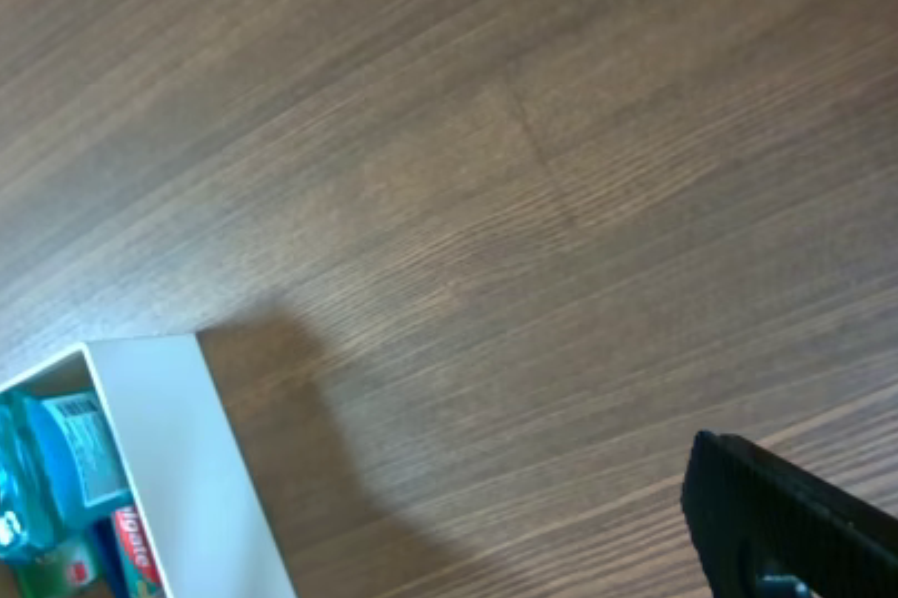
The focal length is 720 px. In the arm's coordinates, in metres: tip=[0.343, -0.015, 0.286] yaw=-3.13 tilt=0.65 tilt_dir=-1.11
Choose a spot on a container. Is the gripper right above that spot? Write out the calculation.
Container: at (176, 445)
Spot straight below the gripper: (537, 346)
Gap right in the picture ≈ -0.181 m
Gap up in the picture ≈ -0.053 m
Picture right, in the arm's axes = (cos(yaw), sin(yaw)) = (cos(-3.13), sin(-3.13)) = (-1.000, -0.012)
Picture up, in the arm's axes = (-sin(yaw), cos(yaw)) = (0.012, -1.000)
Move = gap right × picture right + gap up × picture up = -0.181 × (-1.000, -0.012) + (-0.053) × (0.012, -1.000) = (0.180, 0.055) m
Target = tip + move = (0.343, -0.015) + (0.180, 0.055) = (0.523, 0.040) m
Length of the move = √(0.180² + 0.055²) = 0.188 m
Lined up (within 0.02 m)? 0.188 ≥ 0.02, so no
